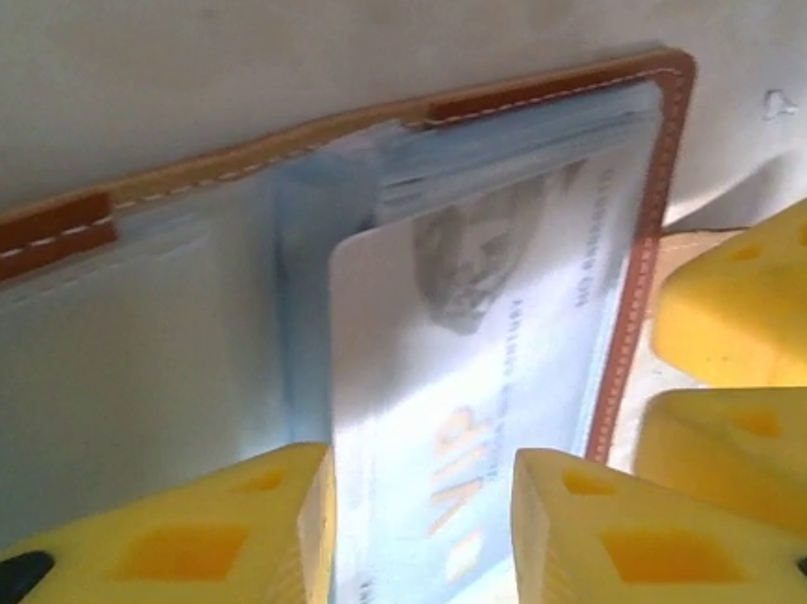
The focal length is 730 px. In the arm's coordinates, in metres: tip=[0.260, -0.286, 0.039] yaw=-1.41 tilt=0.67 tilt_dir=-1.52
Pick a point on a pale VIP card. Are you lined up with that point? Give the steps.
Pale VIP card: at (471, 305)
Going straight down, the gripper lands at: (383, 437)
Error right in the picture ≈ 0.015 m
Error up in the picture ≈ 0.016 m
Picture right, in the arm's axes = (cos(yaw), sin(yaw)) = (cos(-1.41), sin(-1.41)) = (0.160, -0.987)
Picture up, in the arm's axes = (-sin(yaw), cos(yaw)) = (0.987, 0.160)
Move = error right · picture right + error up · picture up = 0.015 · (0.160, -0.987) + 0.016 · (0.987, 0.160) = (0.018, -0.012) m
Target = tip + move = (0.260, -0.286) + (0.018, -0.012) = (0.278, -0.298) m
Distance to move = √(0.018² + (-0.012)²) = 0.022 m
Lined up (within 0.02 m)? 0.022 ≥ 0.02, so no
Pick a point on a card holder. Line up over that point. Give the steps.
Card holder: at (52, 361)
Going straight down, the gripper lands at: (383, 437)
Error right in the picture ≈ -0.034 m
Error up in the picture ≈ 0.023 m
Picture right, in the arm's axes = (cos(yaw), sin(yaw)) = (cos(-1.41), sin(-1.41)) = (0.160, -0.987)
Picture up, in the arm's axes = (-sin(yaw), cos(yaw)) = (0.987, 0.160)
Move = error right · picture right + error up · picture up = -0.034 · (0.160, -0.987) + 0.023 · (0.987, 0.160) = (0.017, 0.037) m
Target = tip + move = (0.260, -0.286) + (0.017, 0.037) = (0.277, -0.249) m
Distance to move = √(0.017² + 0.037²) = 0.041 m
Lined up before moving (within 0.02 m)? 0.041 ≥ 0.02, so no
